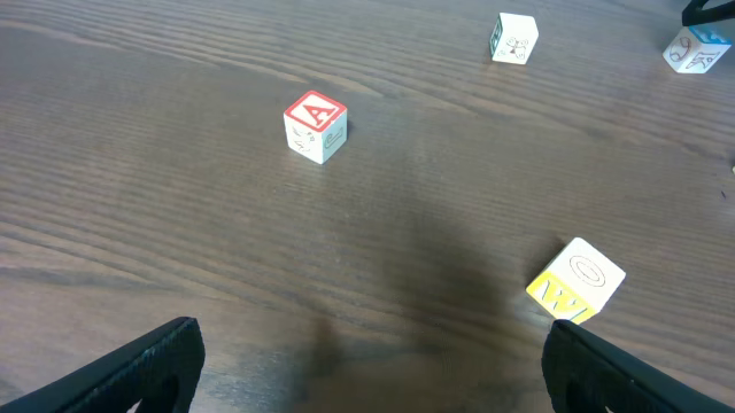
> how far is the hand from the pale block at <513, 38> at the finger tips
approximately 0.302 metres
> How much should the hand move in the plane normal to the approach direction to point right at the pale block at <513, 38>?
right 0.120 metres, up 0.063 metres
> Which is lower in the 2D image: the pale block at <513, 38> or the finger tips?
the finger tips
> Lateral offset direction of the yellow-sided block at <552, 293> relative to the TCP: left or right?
right
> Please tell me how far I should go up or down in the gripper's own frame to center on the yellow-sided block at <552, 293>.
down 0.052 metres
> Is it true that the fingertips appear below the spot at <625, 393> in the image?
no
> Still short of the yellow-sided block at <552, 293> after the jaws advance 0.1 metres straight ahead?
no
